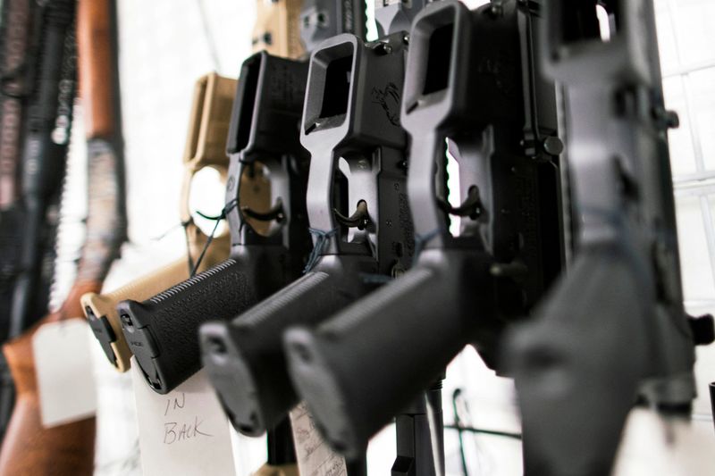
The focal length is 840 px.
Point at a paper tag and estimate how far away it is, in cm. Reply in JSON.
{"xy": [64, 371], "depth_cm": 68.4}
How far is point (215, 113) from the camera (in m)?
0.567
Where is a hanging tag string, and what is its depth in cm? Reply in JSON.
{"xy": [213, 231], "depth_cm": 50.1}
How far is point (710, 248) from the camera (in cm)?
48.5
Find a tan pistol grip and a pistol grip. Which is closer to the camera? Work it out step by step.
Tan pistol grip: pixel (147, 291), depth ~ 52.4 cm
Pistol grip: pixel (379, 354), depth ~ 34.6 cm
Comparison: 34.6 < 52.4
Closer to the camera: pistol grip
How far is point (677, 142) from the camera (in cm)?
49.7
